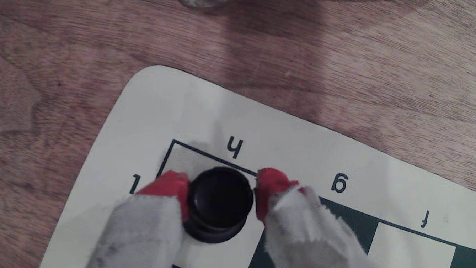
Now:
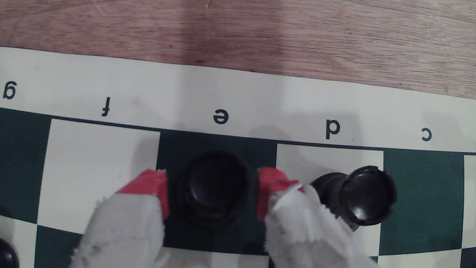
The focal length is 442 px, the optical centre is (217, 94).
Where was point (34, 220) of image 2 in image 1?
out of view
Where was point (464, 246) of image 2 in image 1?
out of view
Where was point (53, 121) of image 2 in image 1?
[379, 224]
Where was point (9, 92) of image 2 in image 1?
[336, 184]
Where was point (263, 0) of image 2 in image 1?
out of view
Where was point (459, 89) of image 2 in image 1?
out of view
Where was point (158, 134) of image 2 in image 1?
[453, 247]
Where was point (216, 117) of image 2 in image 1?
out of view
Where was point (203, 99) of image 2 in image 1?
out of view
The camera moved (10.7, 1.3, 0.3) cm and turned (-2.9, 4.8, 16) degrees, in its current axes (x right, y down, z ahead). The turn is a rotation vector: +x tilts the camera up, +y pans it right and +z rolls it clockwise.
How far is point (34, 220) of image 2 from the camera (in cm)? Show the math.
Match in image 1: out of view, so can't triangulate
Estimated depth ≈ 12.6 cm
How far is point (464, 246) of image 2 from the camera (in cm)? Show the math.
Match in image 1: out of view, so can't triangulate
Estimated depth ≈ 12.8 cm
